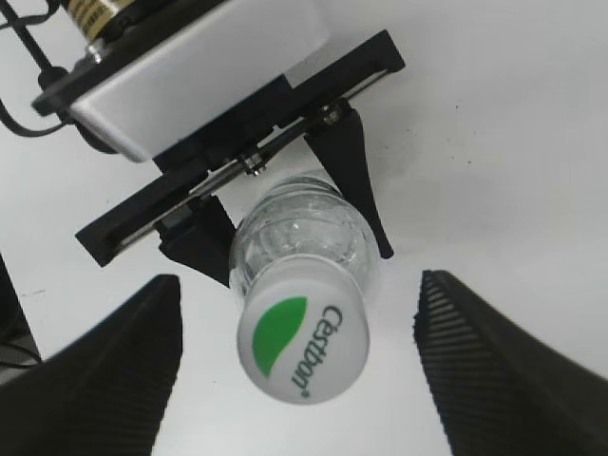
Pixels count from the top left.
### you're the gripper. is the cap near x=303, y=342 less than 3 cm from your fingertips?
yes

